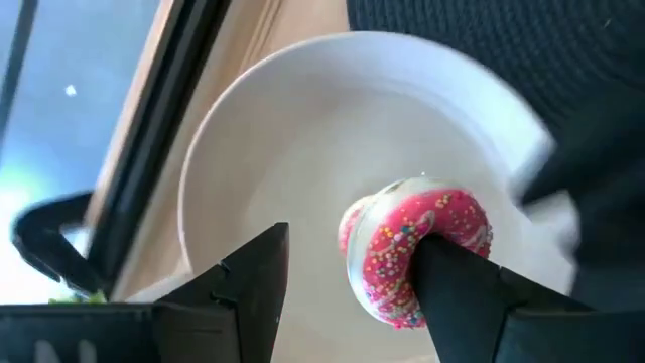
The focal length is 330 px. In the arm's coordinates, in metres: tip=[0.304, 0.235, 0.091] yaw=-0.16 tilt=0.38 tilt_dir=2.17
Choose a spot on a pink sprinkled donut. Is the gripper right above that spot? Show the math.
Pink sprinkled donut: at (388, 256)
Where the gripper would land: (355, 241)
Error right in the picture ≈ 0.013 m
Error up in the picture ≈ 0.002 m
Picture right, in the arm's axes = (cos(yaw), sin(yaw)) = (cos(-0.16), sin(-0.16)) = (0.987, -0.159)
Picture up, in the arm's axes = (-sin(yaw), cos(yaw)) = (0.159, 0.987)
Move = error right × picture right + error up × picture up = 0.013 × (0.987, -0.159) + 0.002 × (0.159, 0.987) = (0.013, 0.000) m
Target = tip + move = (0.304, 0.235) + (0.013, 0.000) = (0.317, 0.235) m
Distance to move = √(0.013² + 0.000²) = 0.013 m
Lined up (within 0.02 m)? 0.013 < 0.02, so yes
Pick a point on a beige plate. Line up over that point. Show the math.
Beige plate: at (303, 142)
Where the gripper would land: (355, 241)
Error right in the picture ≈ -0.040 m
Error up in the picture ≈ 0.037 m
Picture right, in the arm's axes = (cos(yaw), sin(yaw)) = (cos(-0.16), sin(-0.16)) = (0.987, -0.159)
Picture up, in the arm's axes = (-sin(yaw), cos(yaw)) = (0.159, 0.987)
Move = error right × picture right + error up × picture up = -0.040 × (0.987, -0.159) + 0.037 × (0.159, 0.987) = (-0.034, 0.043) m
Target = tip + move = (0.304, 0.235) + (-0.034, 0.043) = (0.270, 0.278) m
Distance to move = √((-0.034)² + 0.043²) = 0.055 m
Already lined up (within 0.02 m)? 0.055 ≥ 0.02, so no
